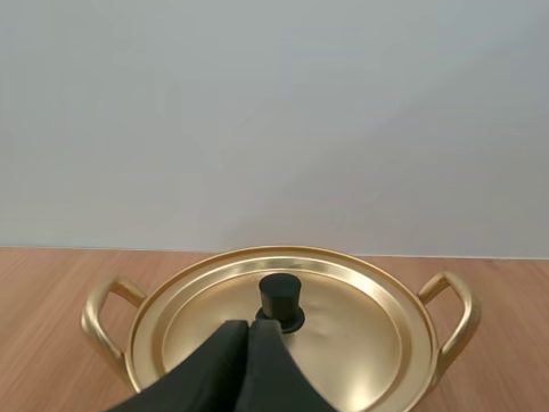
the lid at column 367, row 342 distance from the knob at column 279, row 297: 5.5 cm
the lid at column 367, row 342 observed depth: 23.6 cm
camera depth of the spot at pixel column 201, row 289: 29.0 cm
the knob at column 279, row 297 depth (from camera): 23.0 cm
the spot at pixel column 375, row 143 camera distance: 39.4 cm
the spot at pixel column 116, row 22 depth value: 36.1 cm
